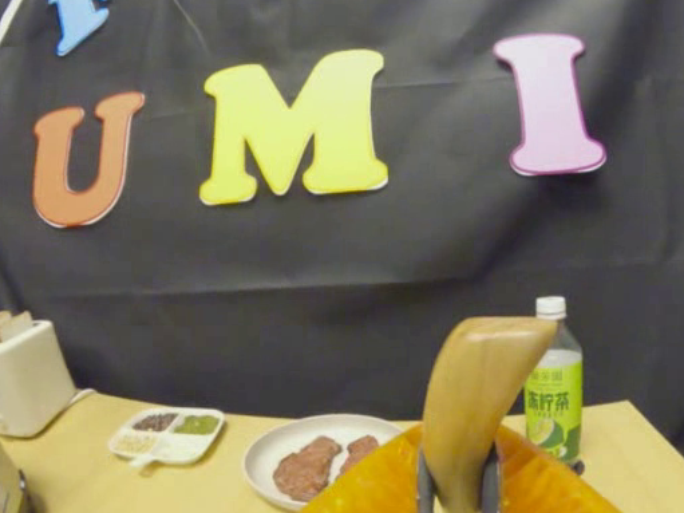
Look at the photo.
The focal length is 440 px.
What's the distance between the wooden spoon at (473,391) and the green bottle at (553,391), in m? ~0.325 metres
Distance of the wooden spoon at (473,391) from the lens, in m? ~0.104 metres
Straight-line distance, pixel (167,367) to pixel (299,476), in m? ~0.474 metres
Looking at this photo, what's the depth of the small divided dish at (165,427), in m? ~0.564 metres
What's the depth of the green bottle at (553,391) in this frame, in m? ~0.361 metres
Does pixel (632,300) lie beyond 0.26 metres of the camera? yes
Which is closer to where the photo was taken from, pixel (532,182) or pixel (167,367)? pixel (532,182)
